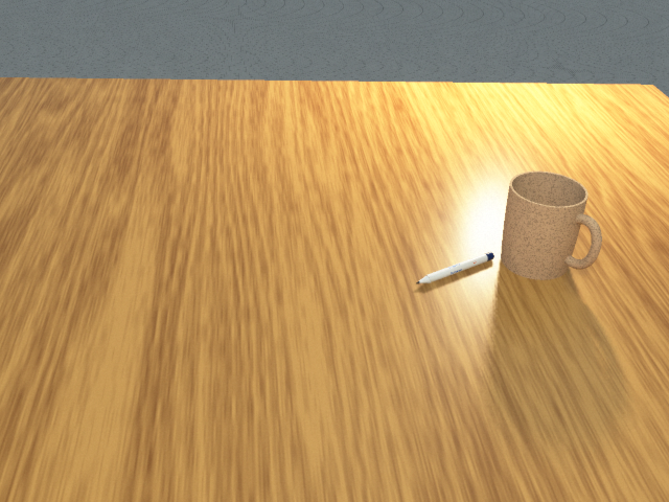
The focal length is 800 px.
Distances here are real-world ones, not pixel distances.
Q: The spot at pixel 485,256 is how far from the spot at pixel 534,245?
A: about 5.9 centimetres
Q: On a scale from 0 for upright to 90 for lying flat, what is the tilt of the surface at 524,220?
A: about 1 degree
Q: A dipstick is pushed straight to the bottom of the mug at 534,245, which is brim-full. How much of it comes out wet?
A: about 8.4 centimetres
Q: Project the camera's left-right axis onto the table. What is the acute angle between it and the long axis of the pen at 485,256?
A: about 33 degrees
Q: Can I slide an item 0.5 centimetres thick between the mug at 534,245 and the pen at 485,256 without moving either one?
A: yes
